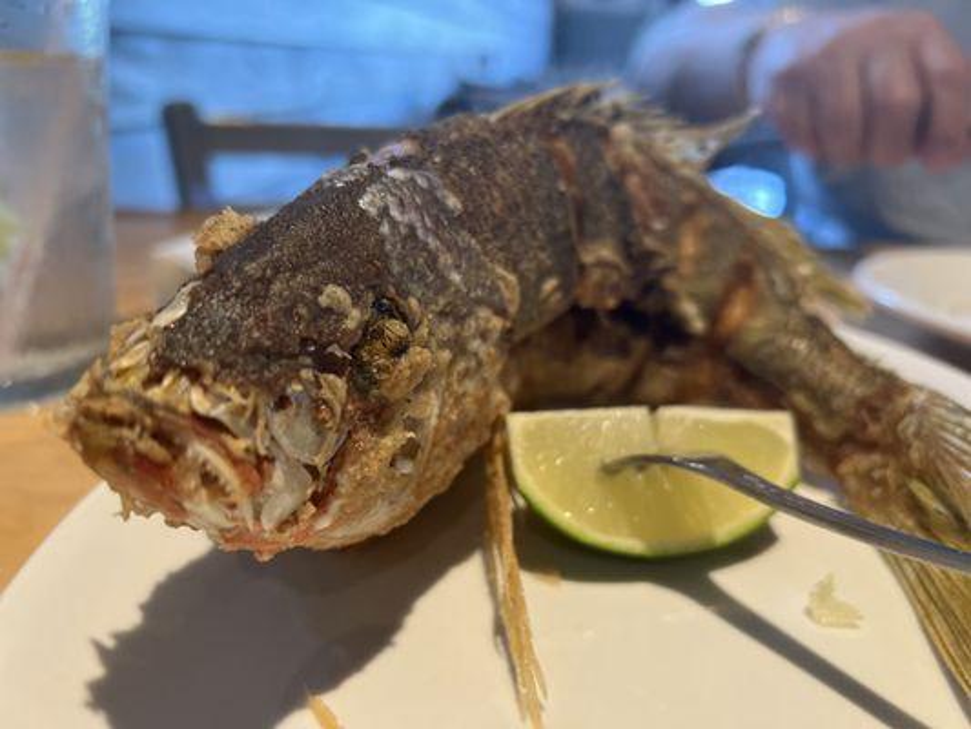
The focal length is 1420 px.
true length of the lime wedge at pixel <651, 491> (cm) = 5.3
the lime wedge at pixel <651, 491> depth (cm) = 26.5
